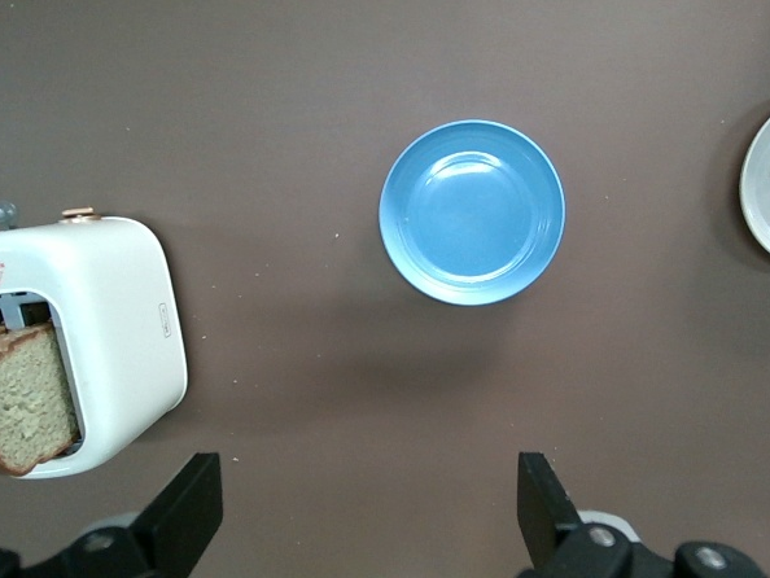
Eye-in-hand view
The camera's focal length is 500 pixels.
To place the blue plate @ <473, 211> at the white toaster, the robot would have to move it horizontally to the left in the image.
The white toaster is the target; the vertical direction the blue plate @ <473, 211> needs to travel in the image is down.
